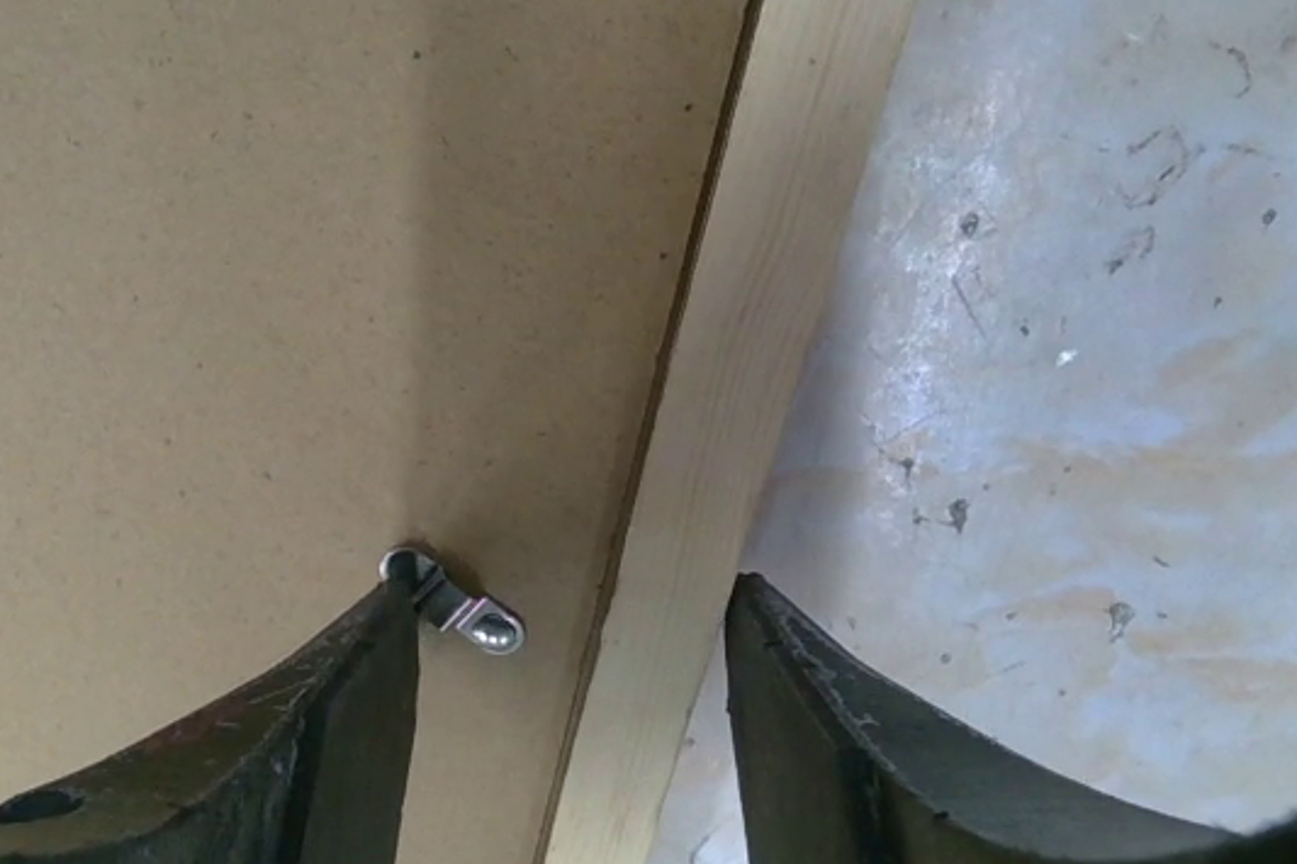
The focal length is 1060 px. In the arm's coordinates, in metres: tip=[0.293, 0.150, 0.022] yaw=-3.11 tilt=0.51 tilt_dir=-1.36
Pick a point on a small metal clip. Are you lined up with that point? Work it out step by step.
Small metal clip: pixel (465, 614)
Where the gripper would land: (577, 572)
Offset right in the image ≈ -0.017 m
Offset up in the image ≈ -0.006 m
Image right, in the arm's axes = (cos(yaw), sin(yaw)) = (cos(-3.11), sin(-3.11)) = (-1.000, -0.032)
Image up, in the arm's axes = (-sin(yaw), cos(yaw)) = (0.032, -1.000)
Move = offset right * image right + offset up * image up = -0.017 * (-1.000, -0.032) + (-0.006) * (0.032, -1.000) = (0.017, 0.007) m
New position = tip + move = (0.293, 0.150) + (0.017, 0.007) = (0.310, 0.157) m
Distance to move = sqrt(0.017^2 + 0.007^2) = 0.018 m
Lined up (within 0.02 m)? 0.018 < 0.02, so yes
